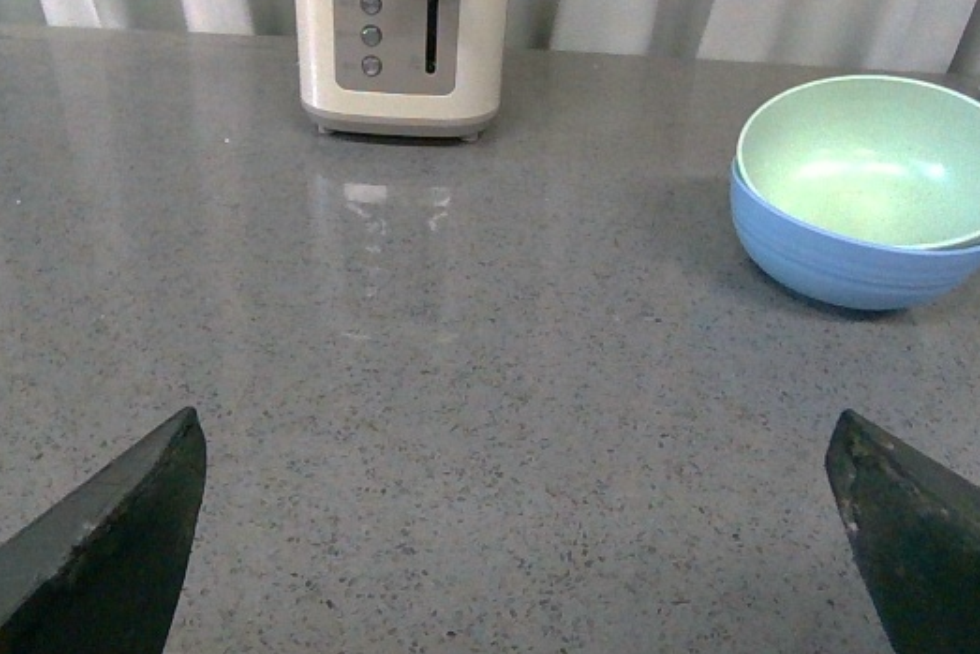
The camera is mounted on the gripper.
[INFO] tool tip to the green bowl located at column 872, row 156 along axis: 12.9 inches
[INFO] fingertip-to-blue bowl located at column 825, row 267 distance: 12.0 inches
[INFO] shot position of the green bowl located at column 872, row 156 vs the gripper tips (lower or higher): higher
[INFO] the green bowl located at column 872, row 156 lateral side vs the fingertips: right
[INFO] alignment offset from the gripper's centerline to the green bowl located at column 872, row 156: right: 9.5 inches; down: 3.3 inches
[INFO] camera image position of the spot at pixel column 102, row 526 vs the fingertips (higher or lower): lower
